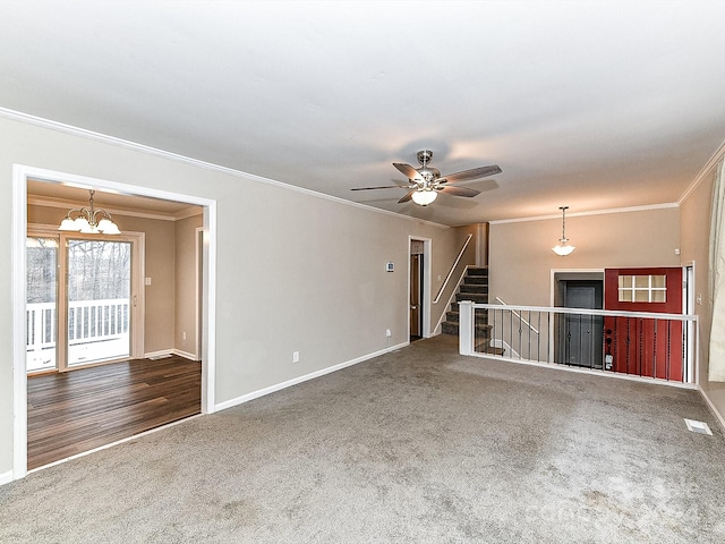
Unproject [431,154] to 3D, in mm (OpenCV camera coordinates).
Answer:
(614, -1050, 3104)

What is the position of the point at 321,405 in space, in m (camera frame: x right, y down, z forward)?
(-0.45, 1.45, 3.77)

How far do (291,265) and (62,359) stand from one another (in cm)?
388

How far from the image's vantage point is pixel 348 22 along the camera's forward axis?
1.50 m

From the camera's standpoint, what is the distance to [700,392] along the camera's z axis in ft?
13.0

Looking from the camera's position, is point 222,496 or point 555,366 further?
point 555,366

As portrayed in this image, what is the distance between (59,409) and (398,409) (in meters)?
3.62

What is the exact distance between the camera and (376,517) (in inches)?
81.1

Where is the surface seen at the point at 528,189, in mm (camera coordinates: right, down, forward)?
(2138, -1058, 4465)

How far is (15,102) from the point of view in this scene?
7.33 feet

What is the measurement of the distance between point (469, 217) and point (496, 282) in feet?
5.48

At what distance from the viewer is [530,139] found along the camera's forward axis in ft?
9.20

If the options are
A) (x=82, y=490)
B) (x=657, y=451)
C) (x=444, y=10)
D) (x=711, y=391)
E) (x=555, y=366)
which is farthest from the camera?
(x=555, y=366)

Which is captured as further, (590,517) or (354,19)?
(590,517)

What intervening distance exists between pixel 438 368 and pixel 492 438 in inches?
81.6

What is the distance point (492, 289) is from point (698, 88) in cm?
553

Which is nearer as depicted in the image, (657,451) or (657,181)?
(657,451)

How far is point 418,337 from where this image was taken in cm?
741

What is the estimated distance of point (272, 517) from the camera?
207cm

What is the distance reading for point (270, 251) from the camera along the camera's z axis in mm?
4152

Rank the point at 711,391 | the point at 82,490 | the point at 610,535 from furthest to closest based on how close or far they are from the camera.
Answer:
the point at 711,391 > the point at 82,490 > the point at 610,535

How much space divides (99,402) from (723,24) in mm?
5730

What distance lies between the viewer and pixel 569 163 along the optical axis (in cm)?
341
